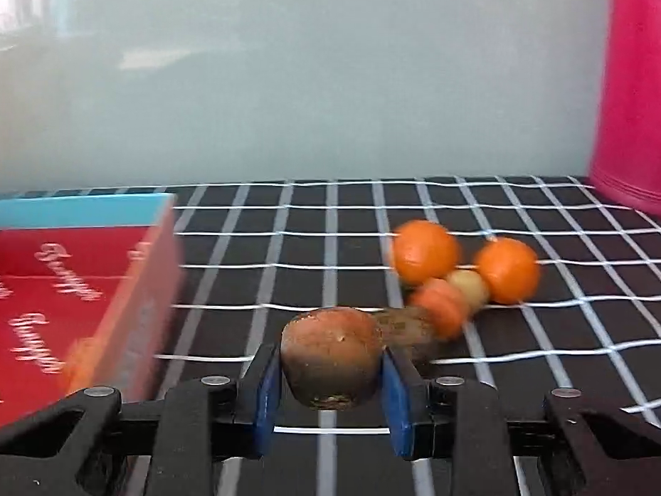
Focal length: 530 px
### If the orange fruit at (508, 267) were mistakenly moved to exactly where the dark brown fruit at (334, 347) is, would it shift to the right or left?
Left.

### Leave the leftmost of the two items and take the other. Which one gets taken, the orange fruit at (508, 267) or the dark brown fruit at (334, 347)?
The orange fruit.

